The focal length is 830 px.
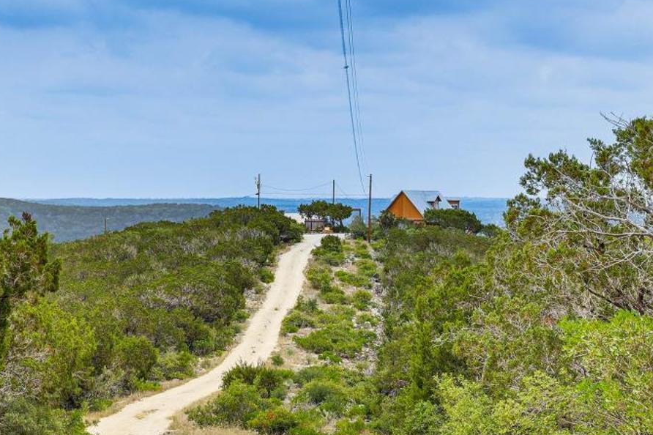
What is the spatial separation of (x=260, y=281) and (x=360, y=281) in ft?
20.0

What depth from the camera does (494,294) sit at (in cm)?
1421

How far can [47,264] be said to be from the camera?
14681mm

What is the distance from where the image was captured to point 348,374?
30829mm

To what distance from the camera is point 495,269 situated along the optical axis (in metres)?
13.9

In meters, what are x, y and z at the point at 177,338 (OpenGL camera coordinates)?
(-6.64, -5.39, -36.37)

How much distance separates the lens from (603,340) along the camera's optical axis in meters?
8.45

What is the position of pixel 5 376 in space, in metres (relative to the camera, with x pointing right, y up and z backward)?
(-5.77, -2.86, -14.52)

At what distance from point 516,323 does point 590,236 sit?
8.26 ft

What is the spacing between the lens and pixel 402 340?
2290cm

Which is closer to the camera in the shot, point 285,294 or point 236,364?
point 236,364

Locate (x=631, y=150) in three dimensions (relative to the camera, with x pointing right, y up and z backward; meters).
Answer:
(3.88, 0.85, -10.85)

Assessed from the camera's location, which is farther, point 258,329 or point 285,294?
point 285,294

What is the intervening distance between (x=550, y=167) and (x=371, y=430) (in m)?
11.9

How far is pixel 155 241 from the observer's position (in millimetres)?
56125

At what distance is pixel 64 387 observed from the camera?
60.6ft

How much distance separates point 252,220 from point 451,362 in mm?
51790

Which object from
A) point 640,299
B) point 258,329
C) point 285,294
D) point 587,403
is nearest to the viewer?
point 587,403

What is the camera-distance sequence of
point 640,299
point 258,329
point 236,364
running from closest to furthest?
1. point 640,299
2. point 236,364
3. point 258,329

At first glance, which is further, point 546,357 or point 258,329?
point 258,329

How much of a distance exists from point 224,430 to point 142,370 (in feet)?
29.6

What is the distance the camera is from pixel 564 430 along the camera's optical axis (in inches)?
405

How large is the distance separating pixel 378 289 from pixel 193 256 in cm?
1216
